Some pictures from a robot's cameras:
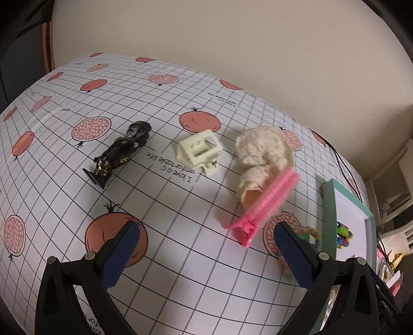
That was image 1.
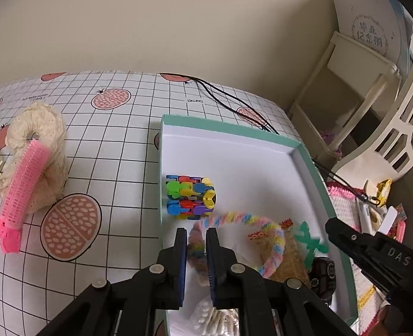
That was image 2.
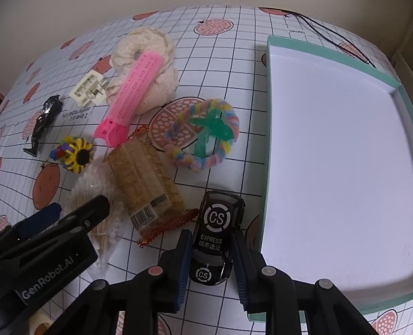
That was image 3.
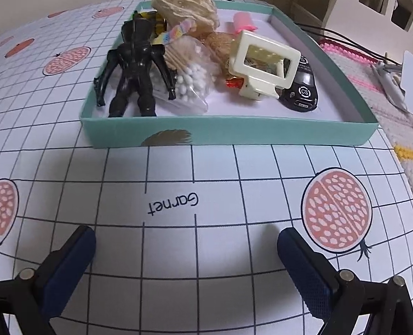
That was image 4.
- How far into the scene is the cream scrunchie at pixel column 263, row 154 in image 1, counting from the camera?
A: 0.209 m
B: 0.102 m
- A
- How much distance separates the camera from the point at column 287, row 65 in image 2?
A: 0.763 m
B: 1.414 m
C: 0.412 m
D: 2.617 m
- C
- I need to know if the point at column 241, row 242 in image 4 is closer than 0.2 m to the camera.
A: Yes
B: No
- A
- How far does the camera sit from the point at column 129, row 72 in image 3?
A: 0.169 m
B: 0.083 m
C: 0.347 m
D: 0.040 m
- A
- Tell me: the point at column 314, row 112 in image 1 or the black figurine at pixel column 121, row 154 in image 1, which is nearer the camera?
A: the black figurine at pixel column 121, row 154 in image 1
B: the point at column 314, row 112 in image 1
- A
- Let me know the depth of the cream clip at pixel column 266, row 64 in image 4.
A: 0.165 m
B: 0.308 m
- A
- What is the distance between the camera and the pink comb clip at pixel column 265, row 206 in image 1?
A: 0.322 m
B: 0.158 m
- B
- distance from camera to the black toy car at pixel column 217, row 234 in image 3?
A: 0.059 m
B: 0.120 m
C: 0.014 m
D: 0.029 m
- B
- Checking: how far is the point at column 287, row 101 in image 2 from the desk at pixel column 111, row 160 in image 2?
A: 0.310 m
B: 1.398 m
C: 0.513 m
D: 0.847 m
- C
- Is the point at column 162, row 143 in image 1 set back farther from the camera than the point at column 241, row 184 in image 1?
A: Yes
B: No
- A
